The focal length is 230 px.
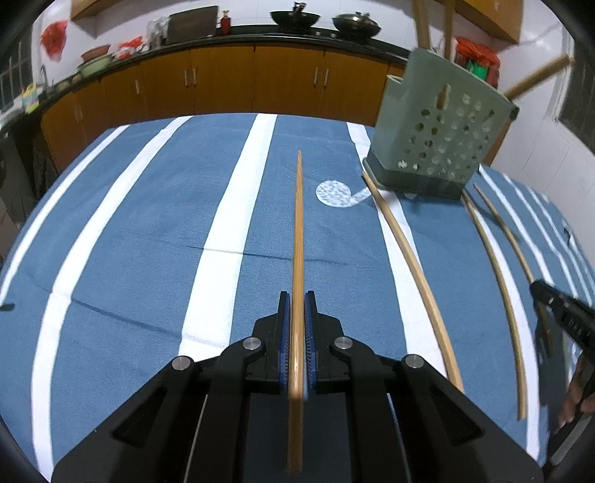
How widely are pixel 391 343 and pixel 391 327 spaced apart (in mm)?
11

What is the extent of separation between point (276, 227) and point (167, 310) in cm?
9.6

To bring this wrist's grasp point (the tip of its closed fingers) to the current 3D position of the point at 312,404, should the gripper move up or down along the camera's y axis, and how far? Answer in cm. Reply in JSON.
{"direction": "down", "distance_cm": 4.9}

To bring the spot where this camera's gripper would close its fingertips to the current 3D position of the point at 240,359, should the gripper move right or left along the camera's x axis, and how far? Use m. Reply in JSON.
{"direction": "left", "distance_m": 0.019}

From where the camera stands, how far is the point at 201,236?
0.512 ft

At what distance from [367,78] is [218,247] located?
1.380m

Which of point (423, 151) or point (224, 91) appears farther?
point (224, 91)

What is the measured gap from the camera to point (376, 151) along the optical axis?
0.213 m

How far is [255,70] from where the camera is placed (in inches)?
40.01

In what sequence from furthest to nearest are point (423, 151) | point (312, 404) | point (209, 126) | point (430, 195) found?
point (209, 126) > point (430, 195) > point (423, 151) > point (312, 404)

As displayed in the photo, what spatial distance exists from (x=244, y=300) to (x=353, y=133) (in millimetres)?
275

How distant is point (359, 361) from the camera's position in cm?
6.9

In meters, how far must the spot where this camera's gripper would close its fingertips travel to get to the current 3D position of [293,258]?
0.028

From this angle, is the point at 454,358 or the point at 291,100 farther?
the point at 291,100

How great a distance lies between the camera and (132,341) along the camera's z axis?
10.2cm

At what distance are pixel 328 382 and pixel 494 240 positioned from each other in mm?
260

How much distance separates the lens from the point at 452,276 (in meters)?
0.157

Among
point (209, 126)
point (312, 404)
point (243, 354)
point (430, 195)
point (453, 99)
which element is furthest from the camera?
point (209, 126)

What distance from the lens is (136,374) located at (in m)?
0.090

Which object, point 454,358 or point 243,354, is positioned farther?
point 454,358

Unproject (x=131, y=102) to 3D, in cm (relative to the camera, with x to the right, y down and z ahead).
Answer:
(-112.6, -94.4, 103.9)

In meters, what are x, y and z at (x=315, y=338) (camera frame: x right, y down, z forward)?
(0.007, 0.038, 0.084)

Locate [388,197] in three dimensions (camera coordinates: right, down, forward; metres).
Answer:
(0.090, -0.043, 0.211)

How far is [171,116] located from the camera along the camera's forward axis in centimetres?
118.8

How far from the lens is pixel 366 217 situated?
0.613 feet

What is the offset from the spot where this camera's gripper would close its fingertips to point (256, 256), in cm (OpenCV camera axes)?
(-2.7, -2.5, 2.1)
